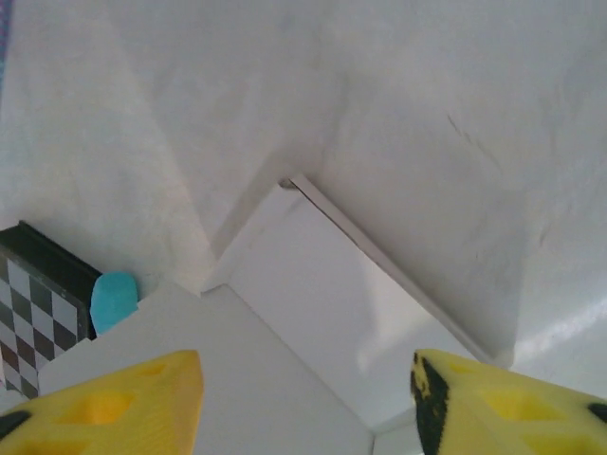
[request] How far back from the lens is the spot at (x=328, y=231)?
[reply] About 10.7 inches
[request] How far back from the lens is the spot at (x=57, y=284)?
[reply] About 15.5 inches
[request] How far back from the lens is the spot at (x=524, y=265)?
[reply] About 8.7 inches
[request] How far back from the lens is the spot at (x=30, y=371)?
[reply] About 19.6 inches
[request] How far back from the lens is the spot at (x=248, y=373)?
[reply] About 11.4 inches
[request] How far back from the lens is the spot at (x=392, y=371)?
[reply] About 11.2 inches
